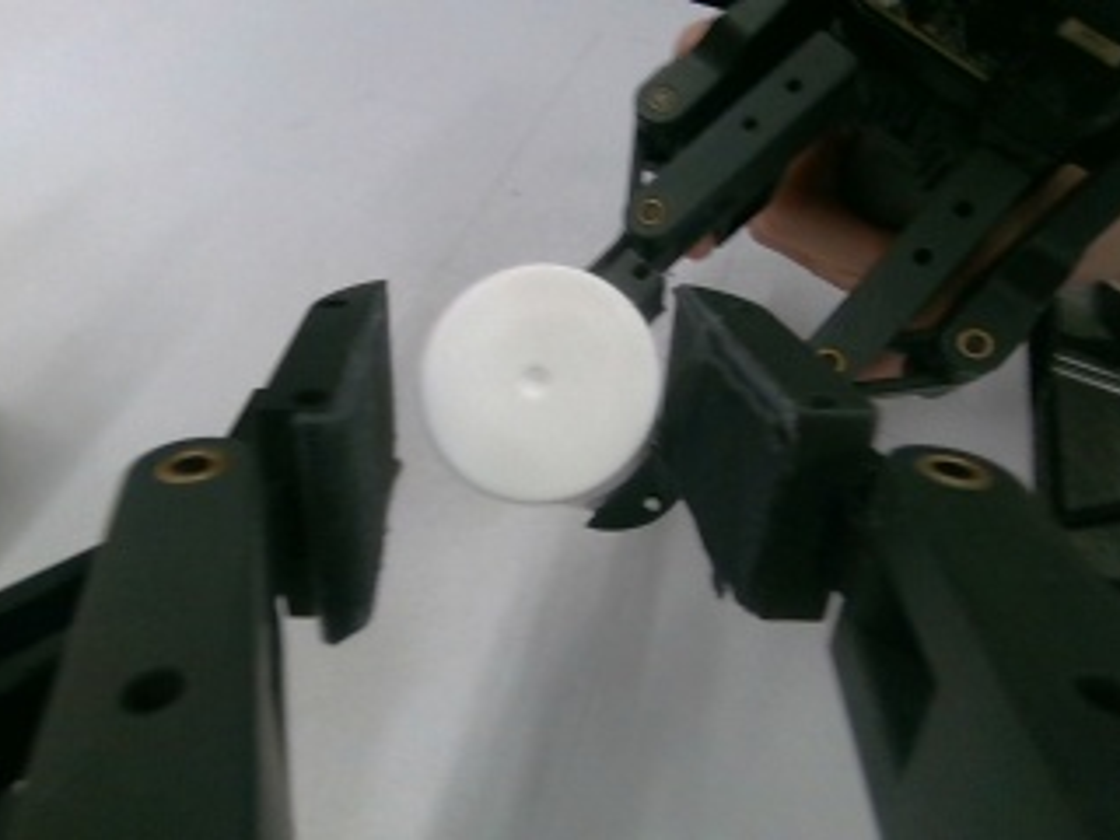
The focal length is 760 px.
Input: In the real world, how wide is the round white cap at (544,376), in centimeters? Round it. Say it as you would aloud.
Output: three centimetres
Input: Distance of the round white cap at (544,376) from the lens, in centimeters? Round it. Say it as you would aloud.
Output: ten centimetres
